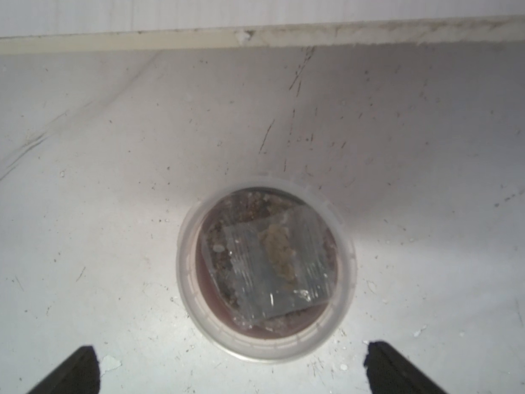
**Robot: what's my move to the seed container near <266, 274> in my own frame, on all axes?**
right 1.3 centimeters, up 1.2 centimeters, forward 2.6 centimeters

